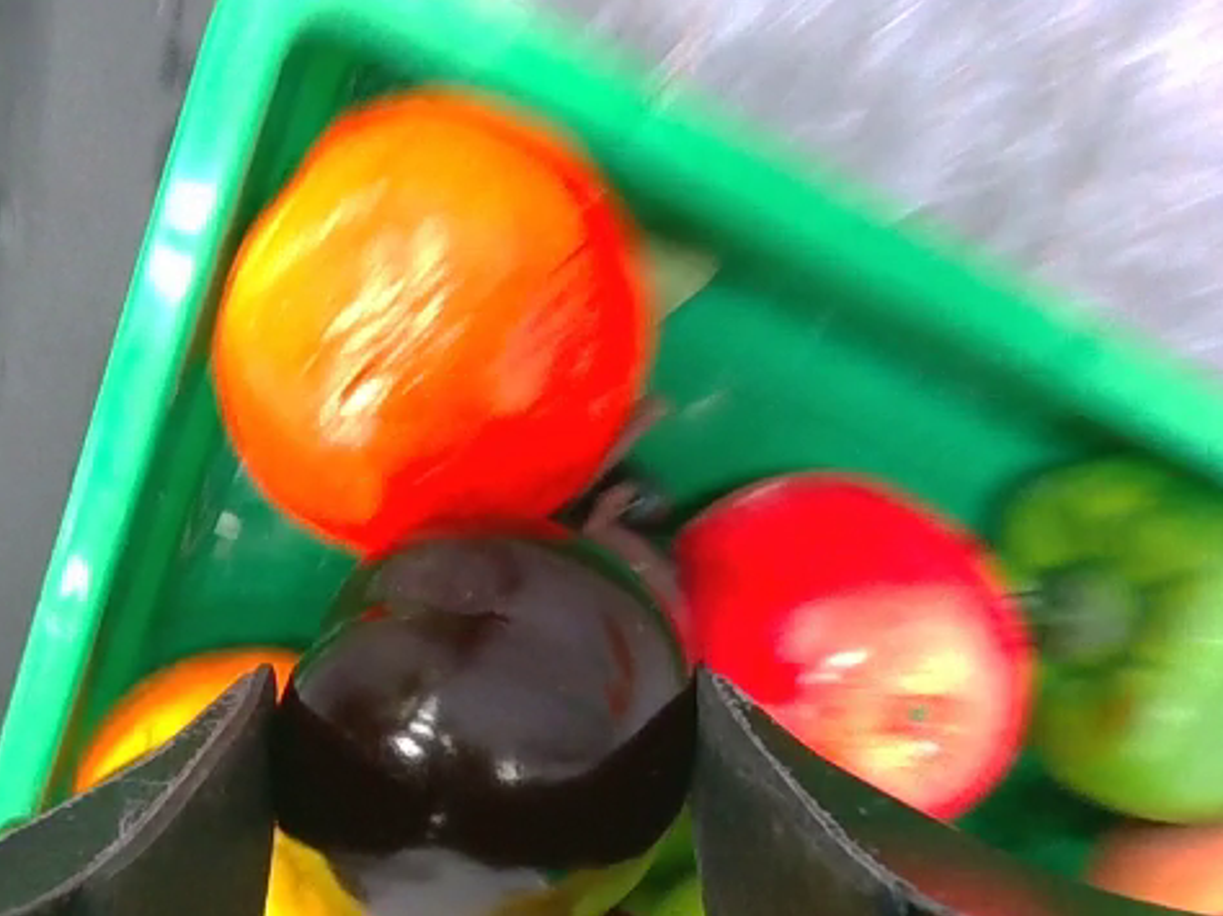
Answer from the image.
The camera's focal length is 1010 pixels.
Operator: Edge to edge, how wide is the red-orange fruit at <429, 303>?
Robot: About 2.8 inches
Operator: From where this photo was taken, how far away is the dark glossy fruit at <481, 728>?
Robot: About 4.9 inches
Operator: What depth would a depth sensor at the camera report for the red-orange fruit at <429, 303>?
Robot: About 6.0 inches
